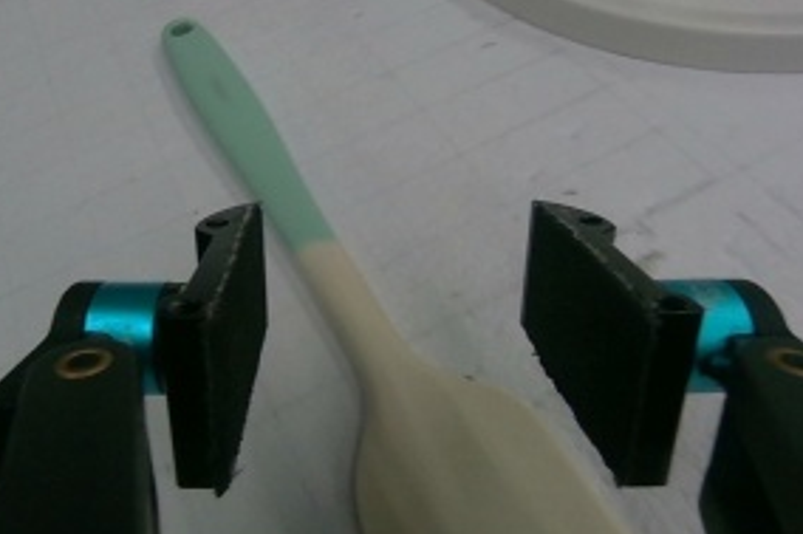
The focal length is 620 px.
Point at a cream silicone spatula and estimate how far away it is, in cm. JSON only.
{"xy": [476, 498], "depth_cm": 11.1}
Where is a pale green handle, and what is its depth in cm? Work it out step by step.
Pixel: (221, 97)
Edges: (223, 149), (271, 119)
Apparent span = sqrt((271 - 223)**2 + (149 - 119)**2) = 57 px
Real span ~ 1.6 cm
Depth = focal length * real span / apparent span = 620 * 1.6 / 57 = 17.4 cm
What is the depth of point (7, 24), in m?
0.221
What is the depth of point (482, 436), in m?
0.118
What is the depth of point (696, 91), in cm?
16.5
